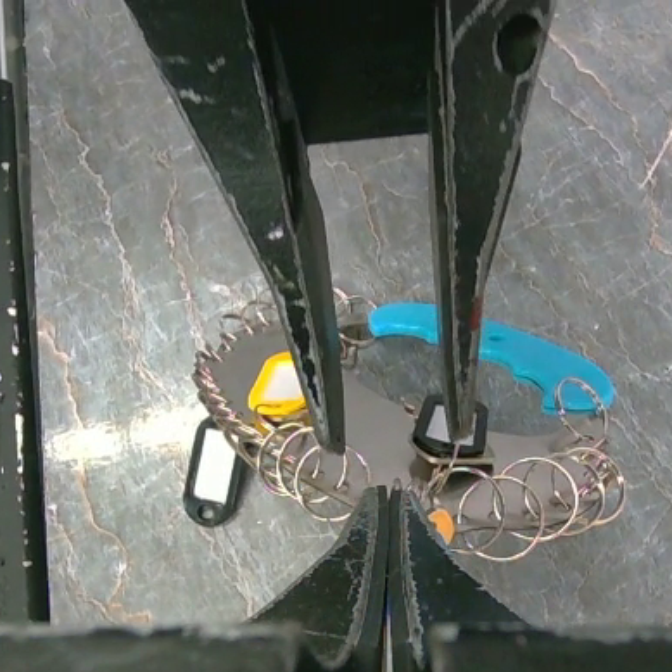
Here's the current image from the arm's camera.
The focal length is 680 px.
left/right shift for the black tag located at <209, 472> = left: 7.8 cm
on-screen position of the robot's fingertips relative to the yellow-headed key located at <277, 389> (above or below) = below
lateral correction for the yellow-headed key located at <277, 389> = left
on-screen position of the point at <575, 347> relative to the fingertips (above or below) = above
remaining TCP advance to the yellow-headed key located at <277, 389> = 8.5 cm
